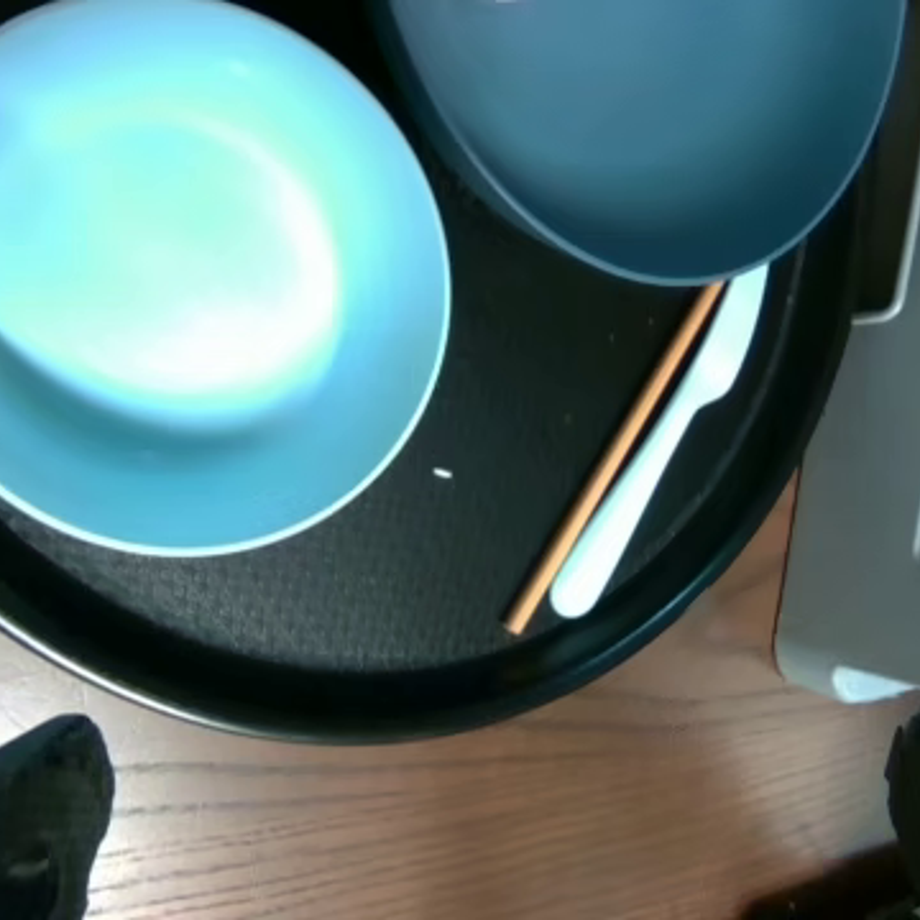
Figure out the distance from the fingertips to the light-blue bowl seen at <164, 264>. [mm] -> 170 mm
The wooden chopstick seen at <696, 318>: nearer than 330 mm to the end effector's fingertips? Yes or no? -> Yes
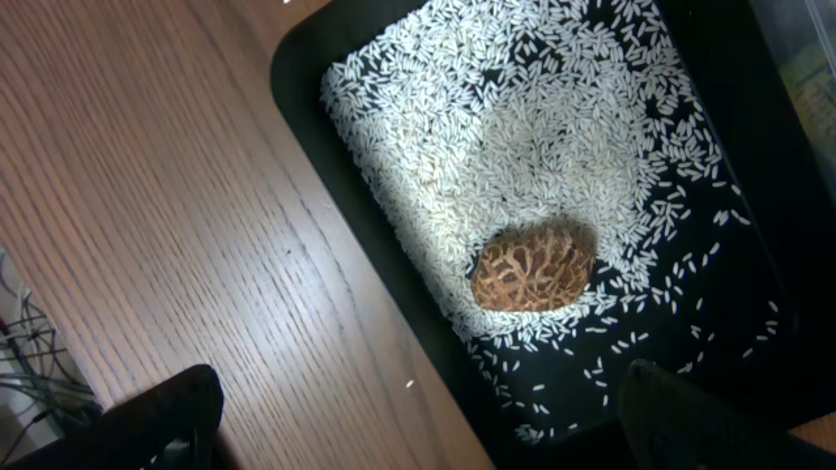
Figure out the distance from the fingertips to the black rectangular tray seen at <785, 389>. [mm] -> 236 mm
